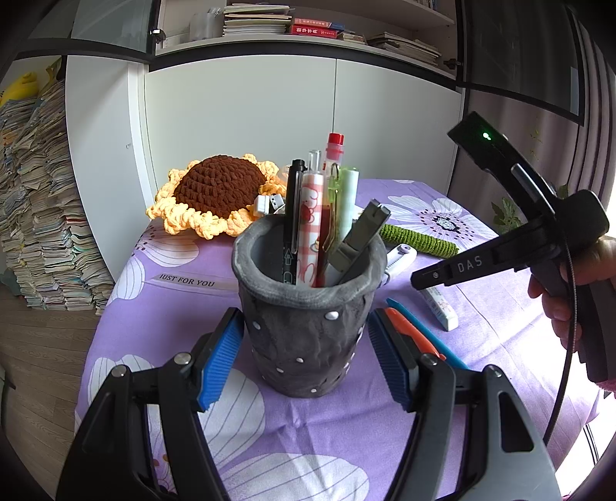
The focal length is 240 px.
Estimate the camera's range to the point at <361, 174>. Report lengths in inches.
28.5 inches

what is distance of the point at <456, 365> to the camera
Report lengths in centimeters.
14.4 centimeters

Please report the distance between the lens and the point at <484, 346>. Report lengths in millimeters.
159 millimeters

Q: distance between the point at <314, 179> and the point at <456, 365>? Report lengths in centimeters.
17.1 centimeters

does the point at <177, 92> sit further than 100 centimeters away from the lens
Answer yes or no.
no

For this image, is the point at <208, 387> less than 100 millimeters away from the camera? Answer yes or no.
yes

